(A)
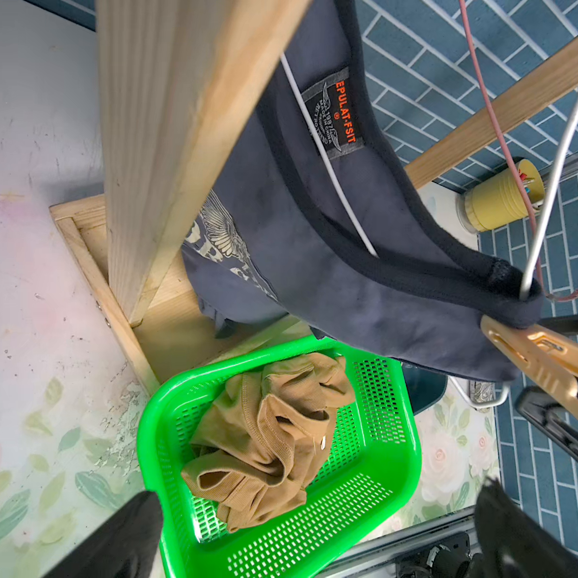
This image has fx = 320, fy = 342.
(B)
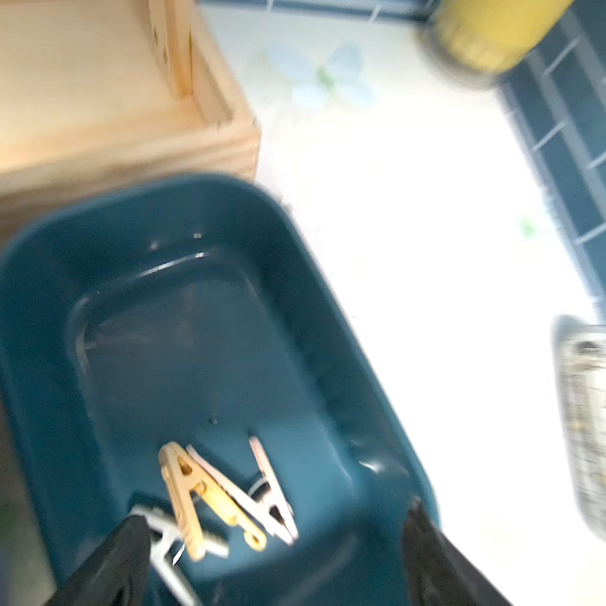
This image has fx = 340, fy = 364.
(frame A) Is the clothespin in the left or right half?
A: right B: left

A: right

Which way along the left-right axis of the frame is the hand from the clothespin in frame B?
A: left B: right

B: right

